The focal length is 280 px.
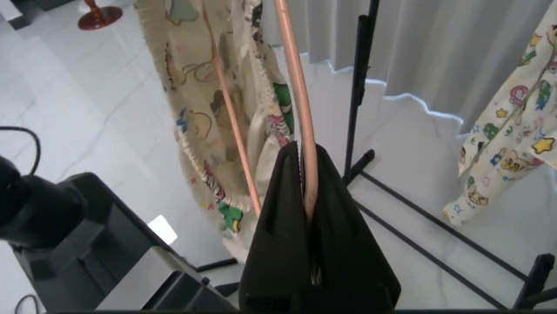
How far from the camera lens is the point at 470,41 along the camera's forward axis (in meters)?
1.10

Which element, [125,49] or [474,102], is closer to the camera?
[474,102]

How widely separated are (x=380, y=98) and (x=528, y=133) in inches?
39.40

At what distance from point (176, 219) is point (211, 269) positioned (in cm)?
28.3

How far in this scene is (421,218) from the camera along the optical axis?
110.0 cm

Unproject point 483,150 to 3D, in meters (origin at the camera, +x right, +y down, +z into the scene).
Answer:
(0.507, -0.013, 0.677)

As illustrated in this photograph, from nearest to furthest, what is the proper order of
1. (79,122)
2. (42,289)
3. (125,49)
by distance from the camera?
(42,289)
(79,122)
(125,49)

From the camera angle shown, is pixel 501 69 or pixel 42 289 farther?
pixel 501 69

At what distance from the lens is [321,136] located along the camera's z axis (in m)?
1.41

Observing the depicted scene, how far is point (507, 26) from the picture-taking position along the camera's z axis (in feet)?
3.22

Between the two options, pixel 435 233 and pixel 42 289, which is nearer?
pixel 42 289

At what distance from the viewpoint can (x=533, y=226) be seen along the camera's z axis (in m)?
1.02

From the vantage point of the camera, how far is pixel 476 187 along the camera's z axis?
2.259 feet

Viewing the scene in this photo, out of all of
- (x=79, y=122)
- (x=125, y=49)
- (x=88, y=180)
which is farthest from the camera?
(x=125, y=49)

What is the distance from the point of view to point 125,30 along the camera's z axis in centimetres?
219.6

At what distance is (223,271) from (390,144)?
92.8cm

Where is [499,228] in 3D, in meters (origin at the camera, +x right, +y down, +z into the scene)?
(0.838, 0.273, 1.038)

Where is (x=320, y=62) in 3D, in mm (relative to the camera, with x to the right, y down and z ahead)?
(274, -572, 1718)

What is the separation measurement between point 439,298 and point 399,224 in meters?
0.28

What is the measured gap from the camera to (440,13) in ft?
3.67

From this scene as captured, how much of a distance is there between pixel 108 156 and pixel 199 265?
823 mm

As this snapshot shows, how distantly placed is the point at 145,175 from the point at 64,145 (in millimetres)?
610

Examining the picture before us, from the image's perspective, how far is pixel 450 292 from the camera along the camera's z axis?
93.8 cm
